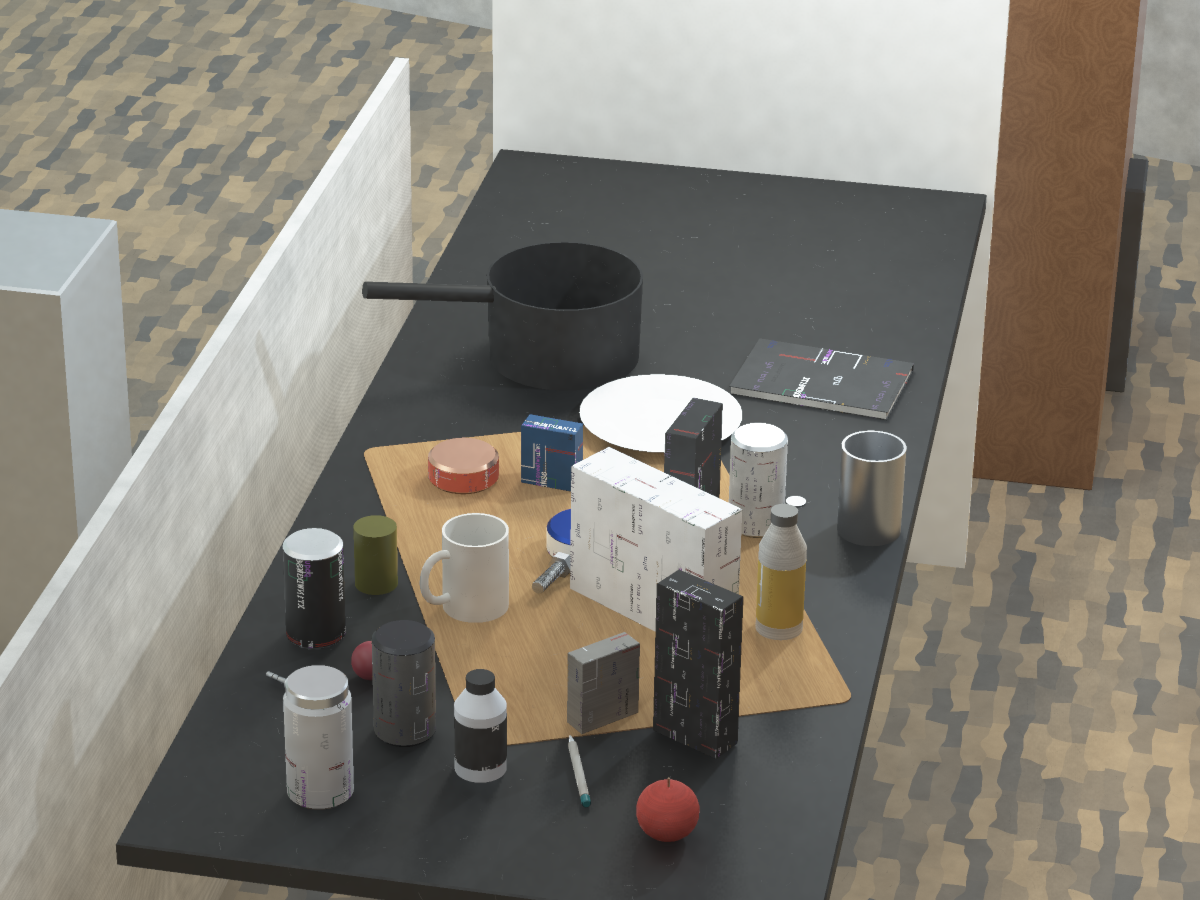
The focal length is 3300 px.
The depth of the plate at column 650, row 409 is 13.6 feet.
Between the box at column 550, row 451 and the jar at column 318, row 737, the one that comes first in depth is the jar.
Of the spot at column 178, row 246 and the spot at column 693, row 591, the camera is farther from the spot at column 178, row 246.
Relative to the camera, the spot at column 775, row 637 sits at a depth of 12.1 feet.
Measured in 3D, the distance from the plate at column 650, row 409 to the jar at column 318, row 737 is 3.1 feet.
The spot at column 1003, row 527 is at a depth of 16.9 feet.
